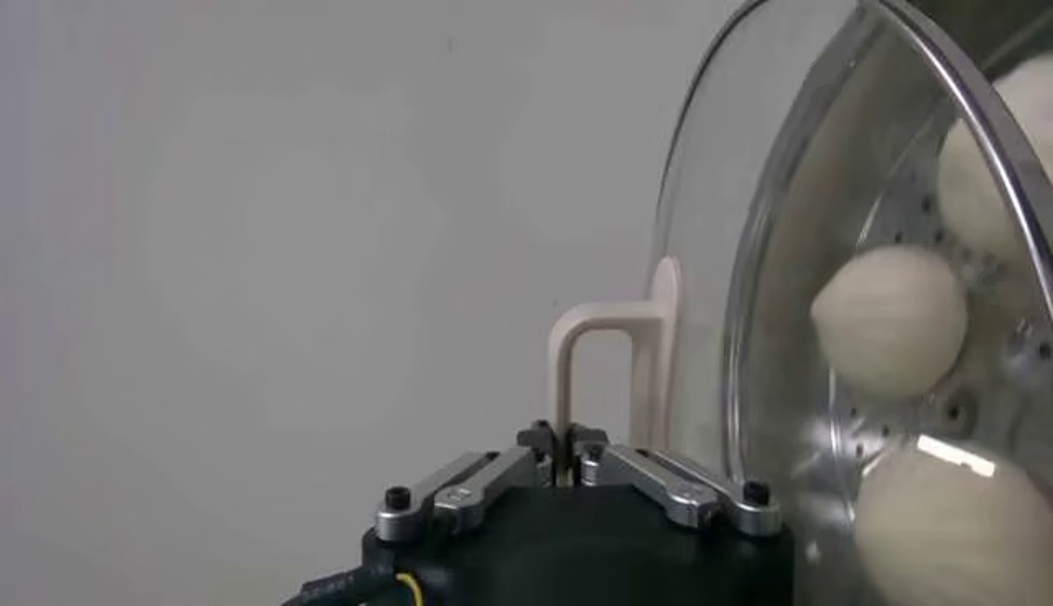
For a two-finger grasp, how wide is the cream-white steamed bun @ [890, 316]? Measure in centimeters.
7.2
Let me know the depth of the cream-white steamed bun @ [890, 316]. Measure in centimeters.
25.4
